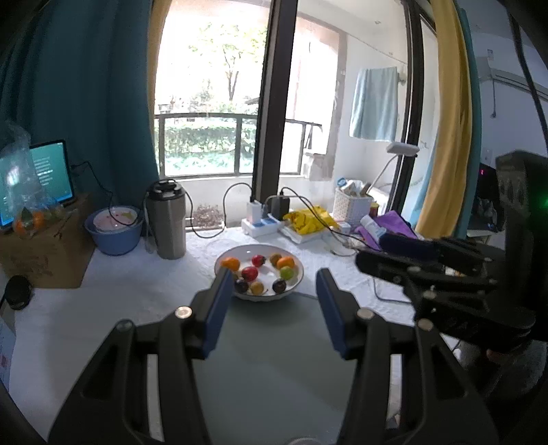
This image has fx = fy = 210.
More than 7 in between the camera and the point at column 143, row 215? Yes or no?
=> Yes
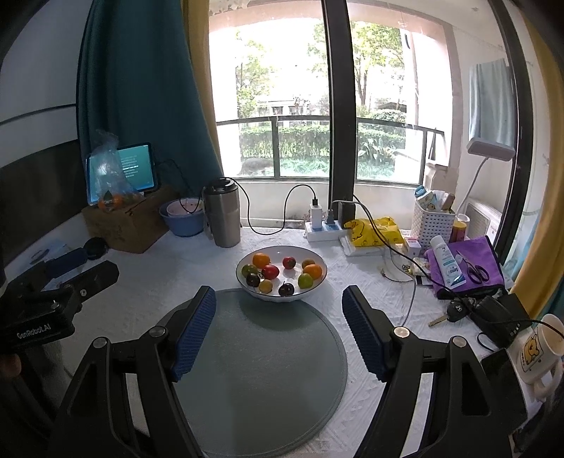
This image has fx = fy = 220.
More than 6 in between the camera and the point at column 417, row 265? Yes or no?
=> Yes
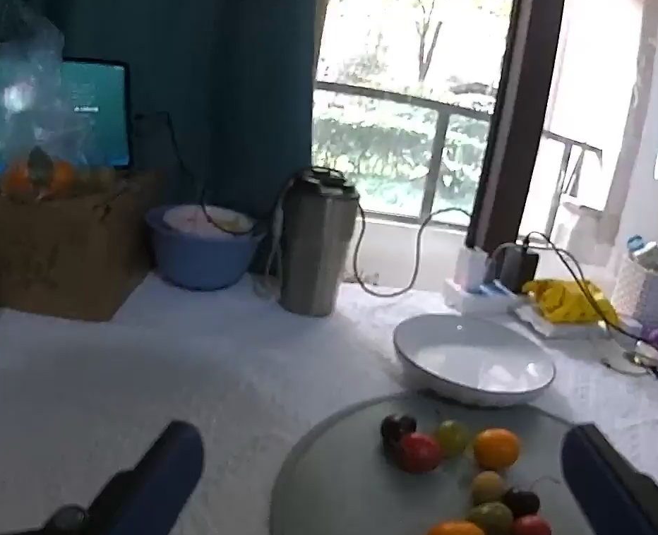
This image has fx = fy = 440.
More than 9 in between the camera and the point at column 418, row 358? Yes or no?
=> Yes
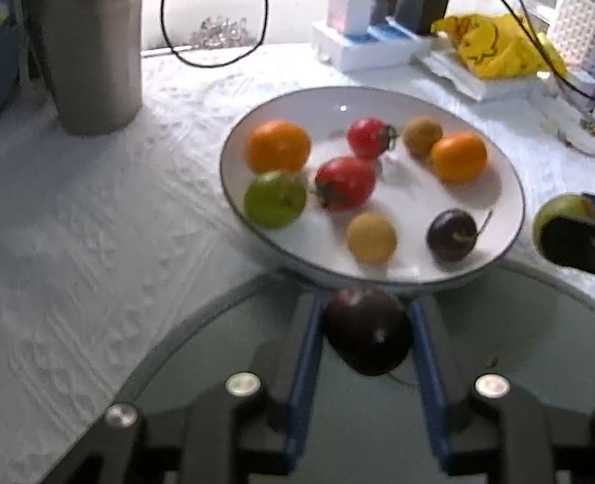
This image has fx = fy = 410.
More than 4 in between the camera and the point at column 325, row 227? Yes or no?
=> Yes
